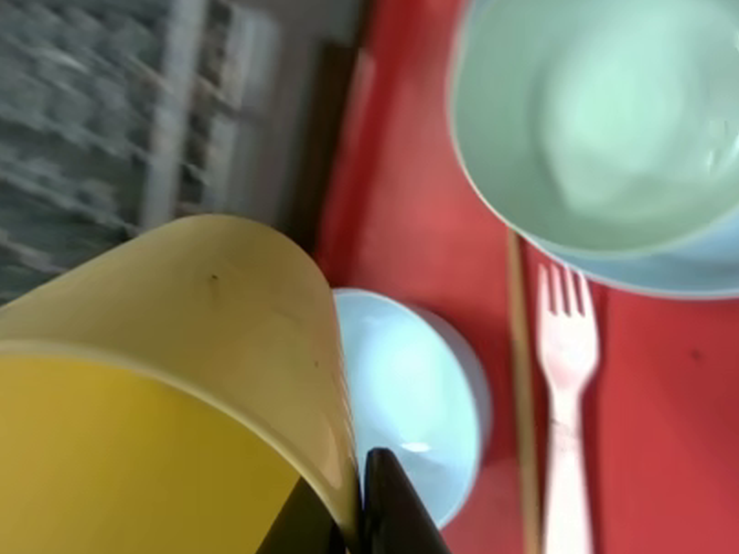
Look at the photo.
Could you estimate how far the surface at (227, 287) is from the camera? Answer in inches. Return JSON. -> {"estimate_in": 4.1}
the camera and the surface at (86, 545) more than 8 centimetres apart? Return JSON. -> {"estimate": true}
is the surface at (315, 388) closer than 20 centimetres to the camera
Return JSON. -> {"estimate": true}
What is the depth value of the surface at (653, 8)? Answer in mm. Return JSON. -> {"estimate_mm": 233}
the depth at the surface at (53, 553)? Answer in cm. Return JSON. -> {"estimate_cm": 11.7}
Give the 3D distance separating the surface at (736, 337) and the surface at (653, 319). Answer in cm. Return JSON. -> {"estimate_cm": 3.0}
